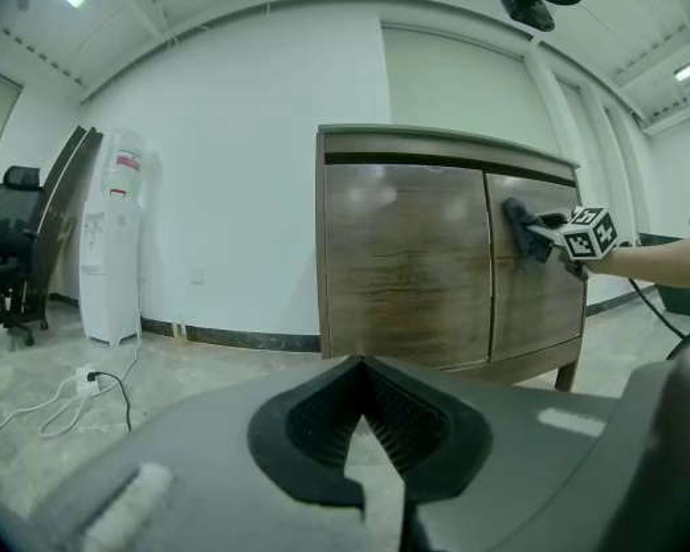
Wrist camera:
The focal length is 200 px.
### Tell me the distance from the viewpoint to the point at x=510, y=260.
~37.6 centimeters

### What's the camera's distance to the point at x=184, y=163?
~90.6 centimeters

### From where the camera stands, is the point at x=403, y=336 or the point at x=228, y=144 closer?
the point at x=403, y=336

